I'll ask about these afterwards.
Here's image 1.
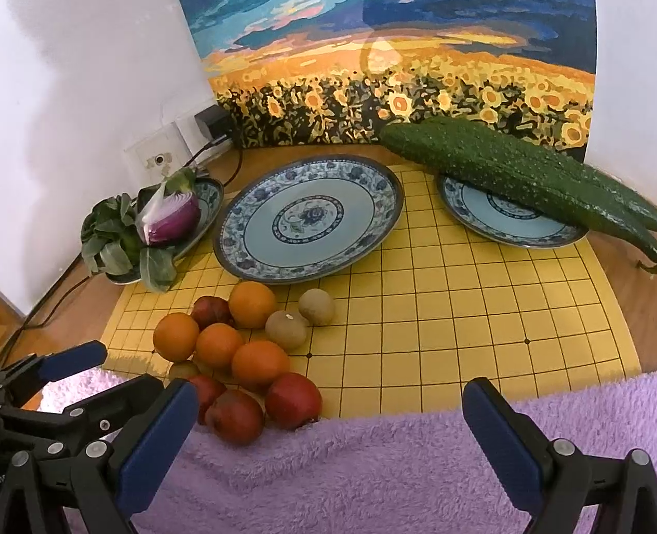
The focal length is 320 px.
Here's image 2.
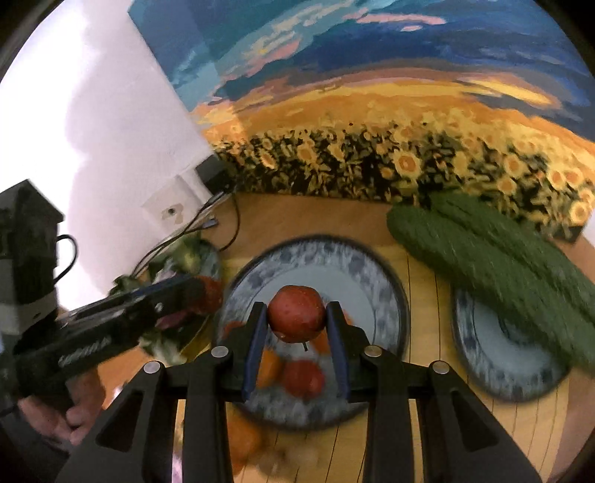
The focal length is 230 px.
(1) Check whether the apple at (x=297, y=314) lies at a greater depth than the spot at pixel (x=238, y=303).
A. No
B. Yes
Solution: A.
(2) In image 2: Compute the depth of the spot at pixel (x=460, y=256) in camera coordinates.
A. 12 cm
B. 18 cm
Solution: A.
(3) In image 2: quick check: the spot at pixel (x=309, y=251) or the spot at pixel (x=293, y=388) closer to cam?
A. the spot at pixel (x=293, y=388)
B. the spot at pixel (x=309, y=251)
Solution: A.
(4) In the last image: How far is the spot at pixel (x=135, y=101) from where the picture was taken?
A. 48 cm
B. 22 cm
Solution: B.
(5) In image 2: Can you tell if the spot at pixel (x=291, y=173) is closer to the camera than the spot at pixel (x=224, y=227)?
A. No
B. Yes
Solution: B.
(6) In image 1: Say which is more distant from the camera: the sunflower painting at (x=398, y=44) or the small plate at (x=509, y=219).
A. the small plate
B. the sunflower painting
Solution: B.
